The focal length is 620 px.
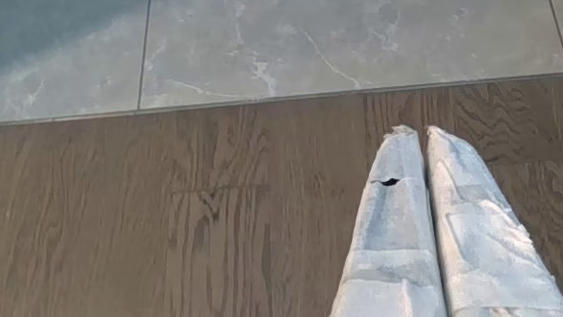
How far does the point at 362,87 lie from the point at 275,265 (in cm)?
28.1

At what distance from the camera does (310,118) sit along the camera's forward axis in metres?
0.859

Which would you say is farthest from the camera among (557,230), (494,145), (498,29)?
(498,29)

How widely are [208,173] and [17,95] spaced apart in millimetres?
317

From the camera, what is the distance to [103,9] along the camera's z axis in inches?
39.66

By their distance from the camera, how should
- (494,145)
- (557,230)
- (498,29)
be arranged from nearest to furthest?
(557,230) → (494,145) → (498,29)

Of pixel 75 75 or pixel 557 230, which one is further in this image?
pixel 75 75

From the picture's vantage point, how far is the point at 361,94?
0.866m

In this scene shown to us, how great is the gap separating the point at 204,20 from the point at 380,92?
0.298m

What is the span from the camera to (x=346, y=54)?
2.963ft

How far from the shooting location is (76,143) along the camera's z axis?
892mm

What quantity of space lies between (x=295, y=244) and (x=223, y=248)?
91 millimetres

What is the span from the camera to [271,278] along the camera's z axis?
0.758m

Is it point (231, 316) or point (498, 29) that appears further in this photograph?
point (498, 29)

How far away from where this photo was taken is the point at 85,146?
0.889 meters

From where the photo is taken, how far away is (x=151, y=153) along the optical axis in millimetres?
867

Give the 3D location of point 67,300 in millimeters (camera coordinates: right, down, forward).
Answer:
(-255, 172, 785)

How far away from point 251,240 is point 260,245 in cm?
1.3

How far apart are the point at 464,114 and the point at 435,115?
0.040m

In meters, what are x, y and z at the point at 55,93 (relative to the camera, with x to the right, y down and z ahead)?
(-0.317, -0.091, 0.939)

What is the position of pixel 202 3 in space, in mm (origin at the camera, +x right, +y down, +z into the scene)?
(-118, -236, 986)

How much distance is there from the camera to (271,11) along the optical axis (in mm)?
960
